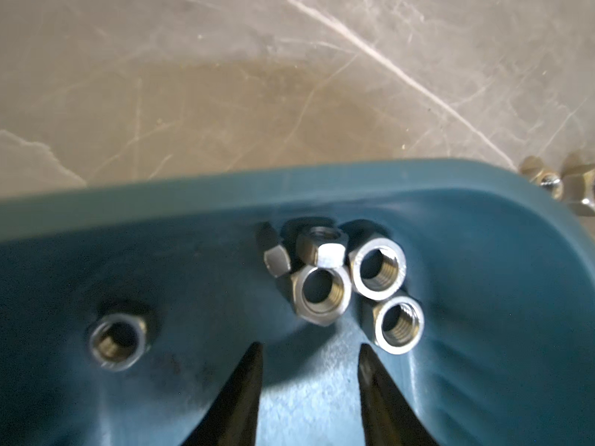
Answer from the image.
Question: camera to the storage box at pixel (488,289) distance pls
(A) 6.9 in (B) 3.2 in
Answer: (B) 3.2 in

Question: Depth estimate for the spot at pixel (504,132), please.
(A) 5.0 in (B) 7.6 in
Answer: (A) 5.0 in

Question: i need the depth for the spot at pixel (513,132)
(A) 5.0 in (B) 10.4 in (C) 21.6 in (D) 44.8 in
Answer: (A) 5.0 in

Question: How far is the spot at pixel (152,316) from me, looking through this camera?
(A) 2.6 in (B) 3.7 in
Answer: (B) 3.7 in

Question: Need depth of the spot at pixel (207,229) from the camera.
(A) 3.8 in (B) 8.1 in (C) 5.5 in
Answer: (A) 3.8 in

Question: Measure the straight-line distance from the storage box at pixel (488,289) to the spot at pixel (379,370).
(A) 1.1 in (B) 1.7 in
Answer: (B) 1.7 in

Question: Estimate the camera's range to the spot at pixel (379,370).
(A) 1.7 in (B) 3.0 in (C) 5.5 in
Answer: (B) 3.0 in

Question: Could you tell me how far apart the spot at pixel (53,134) and the spot at pixel (513,132) really are?
(A) 8.2 in (B) 18.6 in (C) 12.3 in (D) 5.4 in
Answer: (A) 8.2 in

